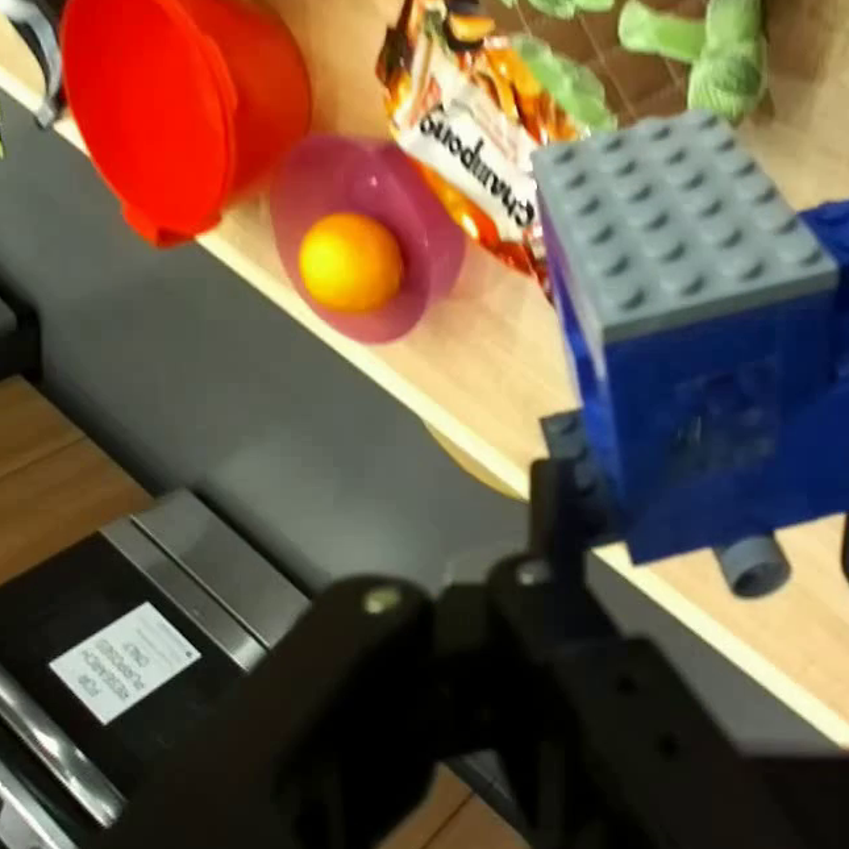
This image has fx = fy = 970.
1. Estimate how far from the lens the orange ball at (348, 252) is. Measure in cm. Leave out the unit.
52.8
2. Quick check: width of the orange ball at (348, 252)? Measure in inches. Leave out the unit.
2.2
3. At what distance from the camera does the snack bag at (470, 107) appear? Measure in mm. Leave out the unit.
450
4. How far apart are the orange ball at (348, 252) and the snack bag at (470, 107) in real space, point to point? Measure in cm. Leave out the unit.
12.0
